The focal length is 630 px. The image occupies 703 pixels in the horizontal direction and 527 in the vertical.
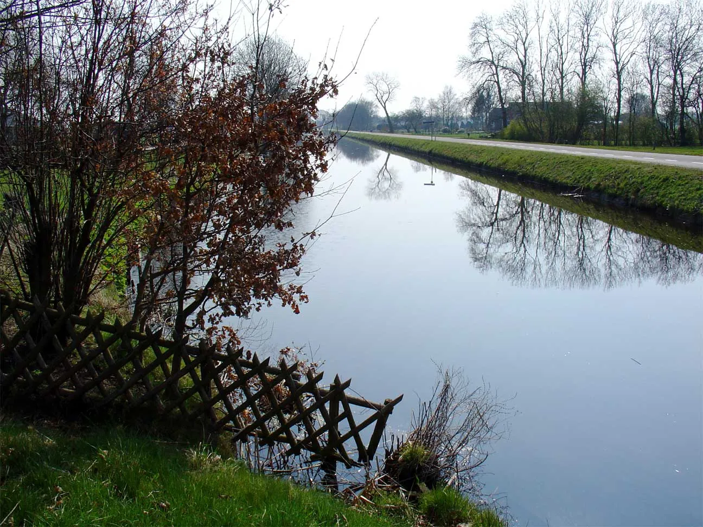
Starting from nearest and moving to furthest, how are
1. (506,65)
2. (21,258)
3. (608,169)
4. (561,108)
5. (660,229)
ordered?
(21,258) → (660,229) → (608,169) → (561,108) → (506,65)

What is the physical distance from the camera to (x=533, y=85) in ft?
190

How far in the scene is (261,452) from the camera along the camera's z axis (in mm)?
5789

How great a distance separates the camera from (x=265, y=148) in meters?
5.55

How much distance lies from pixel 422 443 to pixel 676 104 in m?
40.7

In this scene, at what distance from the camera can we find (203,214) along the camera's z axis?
17.4 ft

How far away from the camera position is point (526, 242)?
17219mm

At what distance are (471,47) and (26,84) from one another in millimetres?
62898

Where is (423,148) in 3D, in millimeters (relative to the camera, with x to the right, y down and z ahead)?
(6546, -10419, 56781)

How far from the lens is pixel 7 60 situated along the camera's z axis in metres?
5.75

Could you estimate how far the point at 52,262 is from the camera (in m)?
6.21

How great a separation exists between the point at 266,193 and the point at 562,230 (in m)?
14.5

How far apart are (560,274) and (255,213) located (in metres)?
9.83

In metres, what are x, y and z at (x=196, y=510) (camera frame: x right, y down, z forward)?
(-0.91, 1.45, 3.68)

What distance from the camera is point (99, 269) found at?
899 cm

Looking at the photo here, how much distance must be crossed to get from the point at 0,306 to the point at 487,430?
4.83 meters

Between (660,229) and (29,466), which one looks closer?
(29,466)

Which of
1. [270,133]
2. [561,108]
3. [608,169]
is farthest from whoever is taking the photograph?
[561,108]

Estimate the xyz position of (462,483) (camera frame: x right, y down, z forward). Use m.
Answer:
(1.03, 2.03, 5.78)

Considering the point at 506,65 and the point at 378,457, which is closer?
the point at 378,457

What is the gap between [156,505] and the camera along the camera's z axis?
3689 millimetres

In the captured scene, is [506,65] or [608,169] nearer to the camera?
[608,169]

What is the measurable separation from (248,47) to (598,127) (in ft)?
139
